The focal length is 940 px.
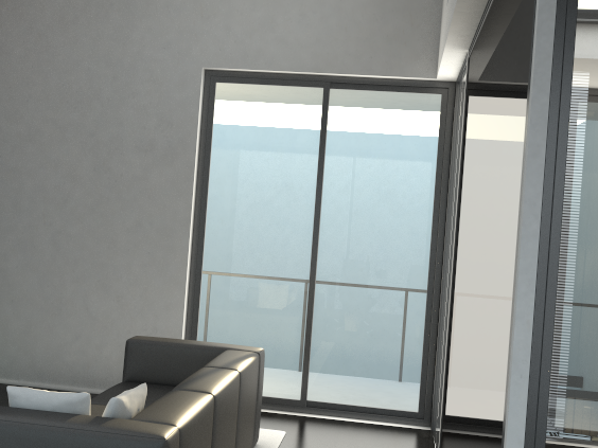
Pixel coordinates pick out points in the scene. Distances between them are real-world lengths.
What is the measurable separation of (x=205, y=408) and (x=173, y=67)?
3857 millimetres

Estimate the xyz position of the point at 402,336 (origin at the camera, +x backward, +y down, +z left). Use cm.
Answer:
(-747, 88, -81)

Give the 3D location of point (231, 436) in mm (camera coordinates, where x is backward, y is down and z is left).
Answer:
(-5165, 1169, 371)

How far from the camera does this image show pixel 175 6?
297 inches

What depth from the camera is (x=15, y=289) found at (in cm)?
768

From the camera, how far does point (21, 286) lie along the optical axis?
302 inches

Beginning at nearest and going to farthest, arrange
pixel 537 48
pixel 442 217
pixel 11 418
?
1. pixel 537 48
2. pixel 11 418
3. pixel 442 217

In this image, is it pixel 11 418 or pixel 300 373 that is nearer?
pixel 11 418

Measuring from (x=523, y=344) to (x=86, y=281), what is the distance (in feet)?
17.7

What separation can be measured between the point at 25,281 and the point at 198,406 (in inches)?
151

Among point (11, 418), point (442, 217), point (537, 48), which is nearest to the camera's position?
point (537, 48)

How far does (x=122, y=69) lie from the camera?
24.9ft

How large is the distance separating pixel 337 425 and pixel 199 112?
2684 mm

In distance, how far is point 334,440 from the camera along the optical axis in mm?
6710

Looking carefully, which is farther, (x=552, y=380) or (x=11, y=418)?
(x=11, y=418)

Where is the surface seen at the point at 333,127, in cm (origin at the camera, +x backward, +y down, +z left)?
(-753, -77, -27)

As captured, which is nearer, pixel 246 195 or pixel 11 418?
pixel 11 418

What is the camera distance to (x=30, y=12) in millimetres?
7661

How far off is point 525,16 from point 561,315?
101 cm

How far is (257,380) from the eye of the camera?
19.8ft

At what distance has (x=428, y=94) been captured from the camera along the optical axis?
745 centimetres

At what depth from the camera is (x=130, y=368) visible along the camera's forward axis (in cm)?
621

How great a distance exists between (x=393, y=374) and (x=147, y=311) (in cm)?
202
